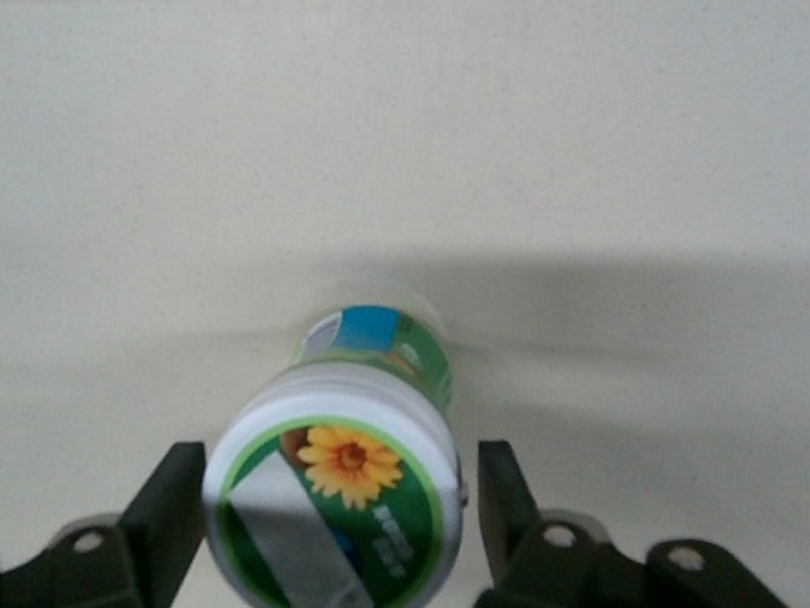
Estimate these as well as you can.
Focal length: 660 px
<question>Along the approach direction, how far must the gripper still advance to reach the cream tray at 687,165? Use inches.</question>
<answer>2.2in</answer>
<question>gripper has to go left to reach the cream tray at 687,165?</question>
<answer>no</answer>
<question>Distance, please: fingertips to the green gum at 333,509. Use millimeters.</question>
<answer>25mm</answer>
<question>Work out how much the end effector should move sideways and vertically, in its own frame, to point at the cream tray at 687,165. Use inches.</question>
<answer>4.0in right, 2.7in up</answer>
